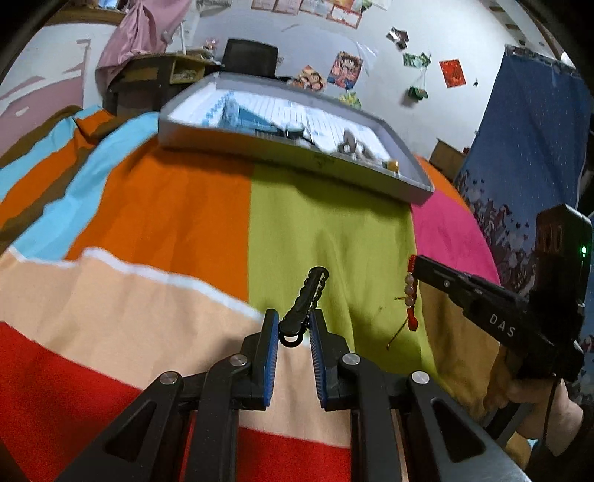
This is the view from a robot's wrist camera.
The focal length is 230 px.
pixel (230, 80)/pixel (278, 440) farther from lens:
pixel (230, 80)
nearest pick (pixel (345, 126), pixel (175, 360)):
pixel (175, 360)
pixel (345, 126) to pixel (175, 360) straight line:
41.4 cm
pixel (226, 368) distance from lens:
7.1 cm
pixel (343, 207) observed depth:
24.8 cm
distance from pixel (278, 440) to pixel (226, 368):
7.7 cm
